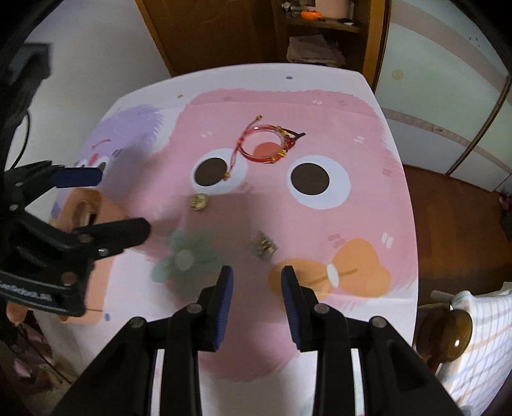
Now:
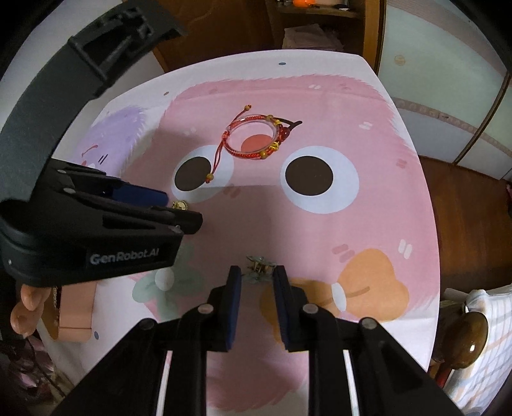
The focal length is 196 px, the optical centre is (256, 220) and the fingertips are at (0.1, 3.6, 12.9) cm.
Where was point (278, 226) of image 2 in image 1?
[284, 217]
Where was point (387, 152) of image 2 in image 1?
[376, 162]
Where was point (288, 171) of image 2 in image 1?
[293, 174]
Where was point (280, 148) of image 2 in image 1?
[287, 155]
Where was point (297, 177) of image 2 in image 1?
[300, 179]
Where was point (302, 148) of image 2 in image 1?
[304, 156]
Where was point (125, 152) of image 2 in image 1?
[143, 147]
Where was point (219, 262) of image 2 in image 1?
[233, 246]
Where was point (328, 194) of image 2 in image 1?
[325, 194]
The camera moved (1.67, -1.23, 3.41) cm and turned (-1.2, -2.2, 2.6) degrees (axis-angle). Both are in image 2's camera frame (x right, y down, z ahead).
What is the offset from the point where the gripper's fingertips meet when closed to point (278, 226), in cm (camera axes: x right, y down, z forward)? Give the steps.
In image 1: (284, 217)
Lens distortion: small
With the camera's turn undone = (284, 217) rotated by (1.2, 2.2, -2.6) degrees = (291, 211)
Shift in y = 211 - 226 = -15 px
Pixels from centre = 211 - 220 = -9 px
Depth = (focal length × move down - pixels from centre × move ahead) / shift = (196 × (-1.23) - (-9) × 3.41) / (-15) = (-241.08 - (-30.69)) / (-15) = -210.39 / (-15) = 14.0 cm
Right of the camera = (x - centre x) × depth / focal length = (278 - 256) × 14.0 / 196 = 1.6 cm
Down from the camera = (y - centre y) × depth / focal length = (226 - 220) × 14.0 / 196 = 0.4 cm
From the fingertips = (right, down, depth) - fingertips = (1.6, 0.4, 14.0) - (0.1, 3.6, 12.9) = (1.5, -3.2, 1.1) cm
Would the fingertips close on that exact spot? no
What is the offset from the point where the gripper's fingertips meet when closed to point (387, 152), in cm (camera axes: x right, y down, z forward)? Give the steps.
In image 1: (376, 162)
Lens distortion: too large to triangulate
Depth ≈ 15.5 cm
Right of the camera ≈ 13.0 cm
Down from the camera ≈ -6.8 cm
From the fingertips = (right, down, depth) - fingertips = (13.0, -6.8, 15.5) - (0.1, 3.6, 12.9) = (12.9, -10.4, 2.6) cm
Would the fingertips close on that exact spot? no
